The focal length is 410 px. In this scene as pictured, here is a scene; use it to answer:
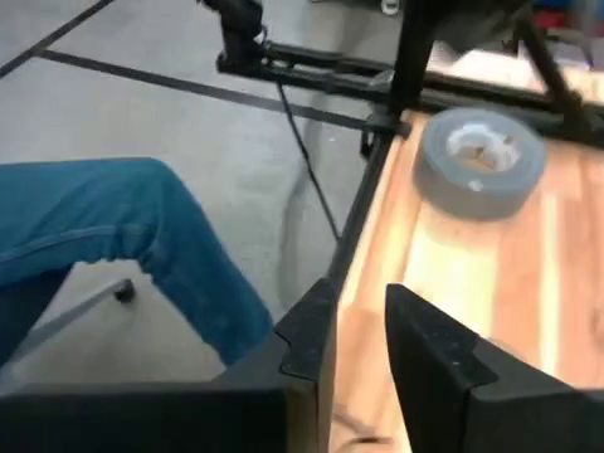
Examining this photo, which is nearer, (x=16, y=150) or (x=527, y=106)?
(x=527, y=106)

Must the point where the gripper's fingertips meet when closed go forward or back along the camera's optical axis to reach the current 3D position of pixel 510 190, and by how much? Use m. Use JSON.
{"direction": "forward", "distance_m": 0.288}

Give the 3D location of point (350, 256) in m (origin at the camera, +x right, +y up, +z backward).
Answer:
(0.050, -0.030, -0.415)

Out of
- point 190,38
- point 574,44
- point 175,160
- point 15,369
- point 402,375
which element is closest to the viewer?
point 402,375

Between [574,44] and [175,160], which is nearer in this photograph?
[175,160]

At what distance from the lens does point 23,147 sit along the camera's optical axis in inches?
65.26

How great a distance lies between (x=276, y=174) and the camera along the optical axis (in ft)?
5.018

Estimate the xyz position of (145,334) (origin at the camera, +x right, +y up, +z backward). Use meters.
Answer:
(-0.440, -0.304, -1.169)

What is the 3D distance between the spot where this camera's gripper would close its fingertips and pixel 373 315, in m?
0.278

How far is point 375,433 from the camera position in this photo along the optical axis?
1.032 feet

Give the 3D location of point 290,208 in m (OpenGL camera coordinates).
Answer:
(-0.039, 0.064, -1.428)

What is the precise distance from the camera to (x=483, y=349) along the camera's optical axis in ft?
0.223

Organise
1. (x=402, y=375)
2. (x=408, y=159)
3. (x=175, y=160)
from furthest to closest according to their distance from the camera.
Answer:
1. (x=175, y=160)
2. (x=408, y=159)
3. (x=402, y=375)

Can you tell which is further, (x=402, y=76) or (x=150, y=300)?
(x=150, y=300)

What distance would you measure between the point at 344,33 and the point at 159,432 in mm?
2322

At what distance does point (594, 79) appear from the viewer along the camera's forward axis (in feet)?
1.902

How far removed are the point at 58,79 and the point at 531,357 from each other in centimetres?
220.5

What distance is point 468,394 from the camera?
0.189 ft

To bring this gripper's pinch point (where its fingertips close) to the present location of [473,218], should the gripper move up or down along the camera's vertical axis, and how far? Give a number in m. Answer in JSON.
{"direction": "up", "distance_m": 0.028}

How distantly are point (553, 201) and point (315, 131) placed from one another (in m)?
1.288

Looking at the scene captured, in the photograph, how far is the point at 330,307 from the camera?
0.087 metres

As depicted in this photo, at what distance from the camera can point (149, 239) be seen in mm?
571

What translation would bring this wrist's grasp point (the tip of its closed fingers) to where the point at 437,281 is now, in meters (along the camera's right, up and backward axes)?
(0.117, -0.035, -0.285)

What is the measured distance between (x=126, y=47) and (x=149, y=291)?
1.436m

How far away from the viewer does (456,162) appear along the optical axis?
422mm

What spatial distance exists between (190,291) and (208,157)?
104.1cm

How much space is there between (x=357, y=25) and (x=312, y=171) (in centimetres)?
108.8
